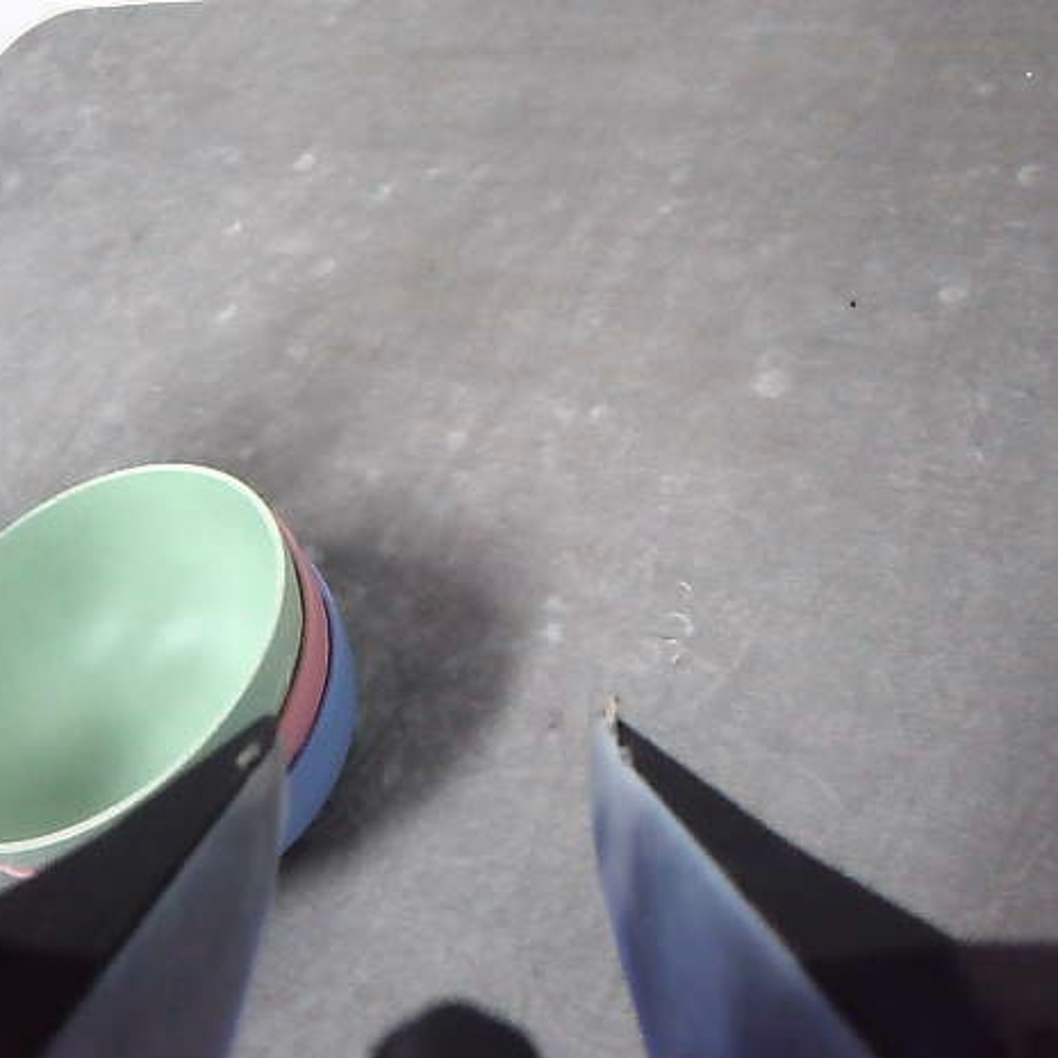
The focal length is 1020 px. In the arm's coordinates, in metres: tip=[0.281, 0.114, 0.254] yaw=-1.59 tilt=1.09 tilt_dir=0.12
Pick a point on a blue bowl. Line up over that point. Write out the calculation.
Blue bowl: pixel (317, 763)
Going straight down, the gripper lands: below the picture
Gap right in the picture ≈ -0.091 m
Gap up in the picture ≈ 0.105 m
Picture right, in the arm's axes = (cos(yaw), sin(yaw)) = (cos(-1.59), sin(-1.59)) = (-0.019, -1.000)
Picture up, in the arm's axes = (-sin(yaw), cos(yaw)) = (1.000, -0.019)
Move = gap right · picture right + gap up · picture up = -0.091 · (-0.019, -1.000) + 0.105 · (1.000, -0.019) = (0.107, 0.089) m
Goal = tip + move = (0.281, 0.114) + (0.107, 0.089) = (0.388, 0.203) m
Distance to move = √(0.107² + 0.089²) = 0.139 m
Already lined up (within 0.02 m)? 0.139 ≥ 0.02, so no
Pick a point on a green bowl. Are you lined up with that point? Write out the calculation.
Green bowl: pixel (119, 631)
Going straight down, the gripper lands: below the picture
Gap right in the picture ≈ -0.188 m
Gap up in the picture ≈ 0.182 m
Picture right, in the arm's axes = (cos(yaw), sin(yaw)) = (cos(-1.59), sin(-1.59)) = (-0.019, -1.000)
Picture up, in the arm's axes = (-sin(yaw), cos(yaw)) = (1.000, -0.019)
Move = gap right · picture right + gap up · picture up = -0.188 · (-0.019, -1.000) + 0.182 · (1.000, -0.019) = (0.186, 0.185) m
Goal = tip + move = (0.281, 0.114) + (0.186, 0.185) = (0.467, 0.299) m
Distance to move = √(0.186² + 0.185²) = 0.262 m
Lined up (within 0.02 m)? 0.262 ≥ 0.02, so no
